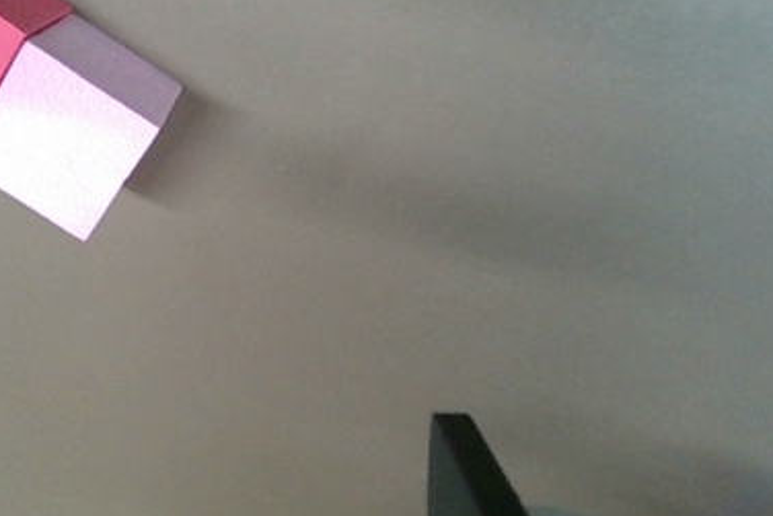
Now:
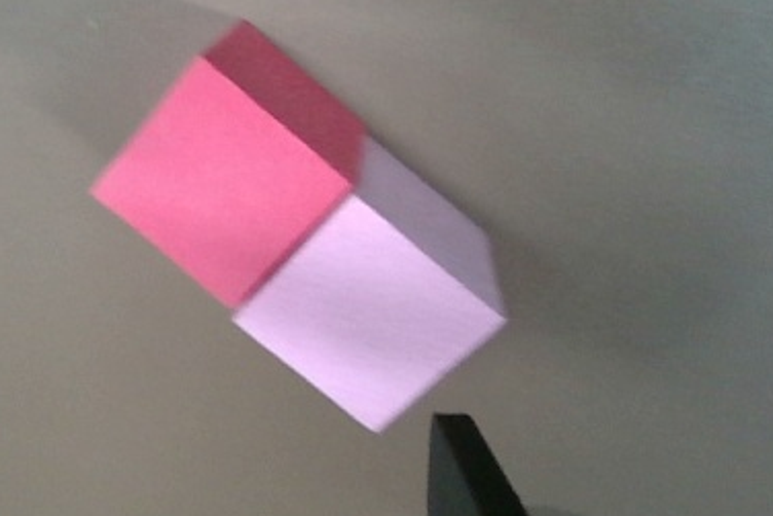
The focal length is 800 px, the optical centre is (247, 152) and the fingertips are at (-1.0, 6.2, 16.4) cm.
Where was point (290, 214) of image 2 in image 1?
out of view
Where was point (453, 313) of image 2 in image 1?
[124, 130]
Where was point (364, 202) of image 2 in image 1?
[37, 46]
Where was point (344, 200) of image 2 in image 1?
[21, 46]
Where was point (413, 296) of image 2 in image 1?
[91, 118]
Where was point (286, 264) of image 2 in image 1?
out of view
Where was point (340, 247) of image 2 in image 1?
[26, 86]
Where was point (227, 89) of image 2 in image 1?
out of view
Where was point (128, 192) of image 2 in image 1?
out of view
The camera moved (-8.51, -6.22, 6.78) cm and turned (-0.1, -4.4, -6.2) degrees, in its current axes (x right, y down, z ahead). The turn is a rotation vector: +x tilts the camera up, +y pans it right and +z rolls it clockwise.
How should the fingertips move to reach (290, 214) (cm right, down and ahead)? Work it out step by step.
In image 1: out of view, so can't triangulate
Depth by eye ≈ 24.2 cm
Right of the camera = (x − centre x) × depth ÷ focal length = (290 − 247) × 24.2 ÷ 800 = 1.3 cm
Down from the camera = (y − centre y) × depth ÷ focal length = (214 − 152) × 24.2 ÷ 800 = 1.9 cm
From the fingertips = (right, down, depth) − fingertips = (1.3, 1.9, 24.2) − (-1.0, 6.2, 16.4) = (2.3, -4.3, 7.8) cm
Between the fingers? no
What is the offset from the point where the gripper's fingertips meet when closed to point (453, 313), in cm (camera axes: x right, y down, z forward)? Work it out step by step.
In image 1: (124, 130)
Lens distortion: small
Corrected for the turn = (124, 130) rotated by (0.1, 4.4, 6.2) degrees = (189, 119)
Shift in x = 189 − 453 = -264 px
Pixels from centre = 189 − 247 = -58 px
Depth = (focal length × move right − pixels from centre × move ahead) ÷ shift = (800 × (-8.51) − (-58) × 6.78) ÷ (-264) = (-6808 − (-393.24)) ÷ (-264) = -6414.76 ÷ (-264) = 24.3 cm
Right of the camera = (x − centre x) × depth ÷ focal length = (453 − 247) × 24.3 ÷ 800 = 6.3 cm
Down from the camera = (y − centre y) × depth ÷ focal length = (313 − 152) × 24.3 ÷ 800 = 4.9 cm
From the fingertips = (right, down, depth) − fingertips = (6.3, 4.9, 24.3) − (-1.0, 6.2, 16.4) = (7.3, -1.3, 7.9) cm
Between the fingers? no
